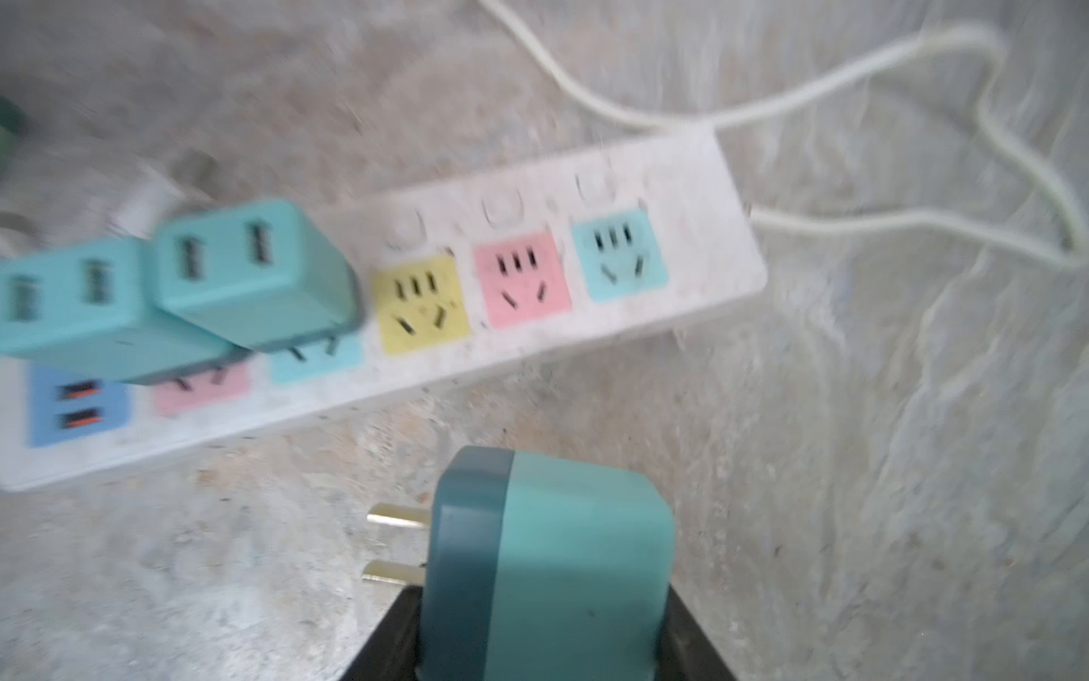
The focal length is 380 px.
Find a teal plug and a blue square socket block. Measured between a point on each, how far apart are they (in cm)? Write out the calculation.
Teal plug: at (81, 318), depth: about 10.7 cm
Blue square socket block: at (255, 277), depth: about 11.2 cm
Difference in the image plane: about 4.7 cm
Depth difference = 11.2 - 10.7 = 0.5 cm
Distance = sqrt(difference in the image plane^2 + depth difference^2) = sqrt(4.7^2 + 0.5^2) = 4.7 cm
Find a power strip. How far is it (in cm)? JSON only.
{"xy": [621, 223], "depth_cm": 16.9}
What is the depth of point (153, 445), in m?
0.144
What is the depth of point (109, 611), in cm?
15.6
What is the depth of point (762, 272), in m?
0.169
